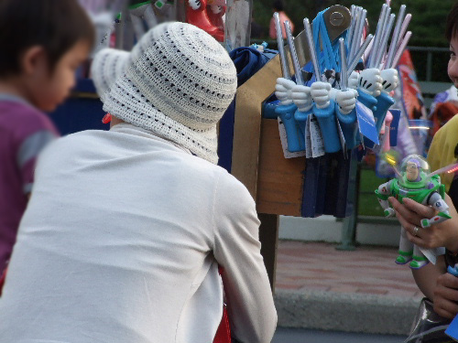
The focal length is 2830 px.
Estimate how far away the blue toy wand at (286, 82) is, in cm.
499.2
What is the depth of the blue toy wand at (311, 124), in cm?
502.2
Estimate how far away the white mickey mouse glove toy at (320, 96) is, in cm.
492.7
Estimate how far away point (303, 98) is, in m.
4.954
